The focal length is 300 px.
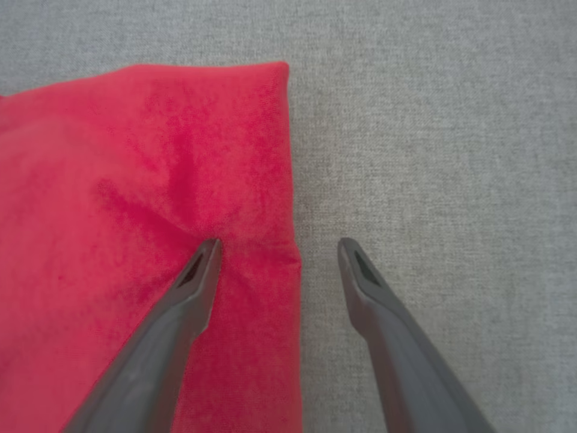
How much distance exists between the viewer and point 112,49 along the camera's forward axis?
0.430 feet

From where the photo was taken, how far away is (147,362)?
63 mm

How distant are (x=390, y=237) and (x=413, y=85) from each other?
6.2 centimetres

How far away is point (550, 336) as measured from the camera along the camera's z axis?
0.328ft

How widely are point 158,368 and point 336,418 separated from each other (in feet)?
0.229

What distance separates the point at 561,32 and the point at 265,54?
12.6 centimetres

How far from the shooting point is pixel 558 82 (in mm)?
113

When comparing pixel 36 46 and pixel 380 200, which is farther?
pixel 36 46

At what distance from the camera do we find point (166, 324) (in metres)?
0.071

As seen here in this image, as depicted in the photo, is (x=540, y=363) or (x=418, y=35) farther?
(x=418, y=35)

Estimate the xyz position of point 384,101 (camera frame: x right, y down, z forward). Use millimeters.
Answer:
(38, -46, 116)

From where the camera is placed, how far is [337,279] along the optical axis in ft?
0.349

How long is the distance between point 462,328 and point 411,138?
71 millimetres

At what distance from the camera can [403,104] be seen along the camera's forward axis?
4.54 inches

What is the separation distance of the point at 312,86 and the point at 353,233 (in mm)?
62

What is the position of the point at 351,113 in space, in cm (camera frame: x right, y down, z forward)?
(2.5, -4.0, 11.6)

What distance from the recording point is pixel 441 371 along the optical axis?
2.30 inches

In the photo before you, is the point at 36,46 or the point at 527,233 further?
the point at 36,46

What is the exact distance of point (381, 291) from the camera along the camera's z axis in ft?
0.261

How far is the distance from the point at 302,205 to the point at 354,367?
0.197ft

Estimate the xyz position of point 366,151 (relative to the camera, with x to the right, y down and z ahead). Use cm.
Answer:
(3.0, -2.5, 11.3)
